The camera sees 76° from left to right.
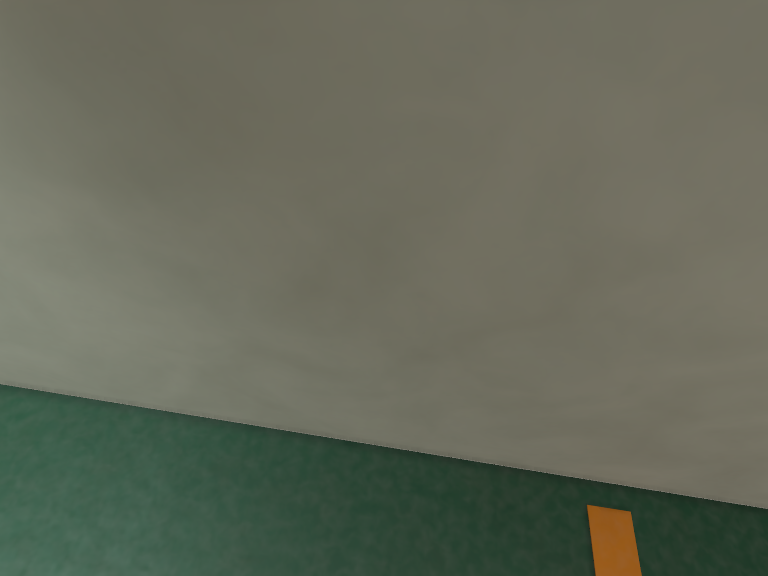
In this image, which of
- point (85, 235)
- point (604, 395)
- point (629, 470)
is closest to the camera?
point (85, 235)

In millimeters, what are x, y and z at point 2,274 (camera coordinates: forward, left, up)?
(1212, 936, 33)

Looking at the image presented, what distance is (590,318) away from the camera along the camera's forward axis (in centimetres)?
109.1

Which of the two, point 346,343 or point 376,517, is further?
point 376,517

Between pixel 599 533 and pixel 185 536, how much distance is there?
1496mm

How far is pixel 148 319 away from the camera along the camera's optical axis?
1.315 metres

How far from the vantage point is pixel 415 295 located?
1093mm

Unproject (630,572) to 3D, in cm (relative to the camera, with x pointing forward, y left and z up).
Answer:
(180.4, -90.0, -103.9)

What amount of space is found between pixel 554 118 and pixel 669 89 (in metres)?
0.145

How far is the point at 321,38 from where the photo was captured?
2.130 ft

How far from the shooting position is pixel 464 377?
1386mm

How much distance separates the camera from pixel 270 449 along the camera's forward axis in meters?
1.858

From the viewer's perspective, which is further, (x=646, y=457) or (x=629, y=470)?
(x=629, y=470)

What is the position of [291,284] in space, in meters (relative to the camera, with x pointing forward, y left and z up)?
(1.112, 0.208, 0.008)

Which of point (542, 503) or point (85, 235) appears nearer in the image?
point (85, 235)

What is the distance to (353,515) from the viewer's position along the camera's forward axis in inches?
69.80

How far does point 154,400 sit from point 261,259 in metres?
1.059

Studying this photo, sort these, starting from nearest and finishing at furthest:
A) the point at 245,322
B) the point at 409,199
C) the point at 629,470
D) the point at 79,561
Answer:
the point at 409,199 < the point at 245,322 < the point at 79,561 < the point at 629,470

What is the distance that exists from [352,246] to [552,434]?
1079 mm

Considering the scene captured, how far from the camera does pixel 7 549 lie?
5.107 feet

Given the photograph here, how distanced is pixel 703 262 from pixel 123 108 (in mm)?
1033

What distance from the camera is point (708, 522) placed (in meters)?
1.966

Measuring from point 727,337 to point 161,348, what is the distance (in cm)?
145.7
